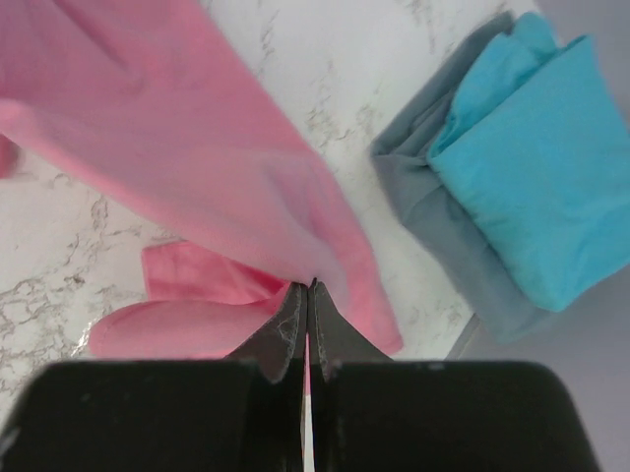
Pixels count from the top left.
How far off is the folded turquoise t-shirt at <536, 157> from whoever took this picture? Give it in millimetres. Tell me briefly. The folded turquoise t-shirt at <536, 157> sits about 323 mm away.
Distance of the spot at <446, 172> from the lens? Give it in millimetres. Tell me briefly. Maybe 314 mm.
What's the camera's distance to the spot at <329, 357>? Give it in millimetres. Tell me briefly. About 78 mm from the camera.
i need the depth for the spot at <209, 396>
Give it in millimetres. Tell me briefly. About 33 mm from the camera.
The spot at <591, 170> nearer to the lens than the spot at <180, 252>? No.
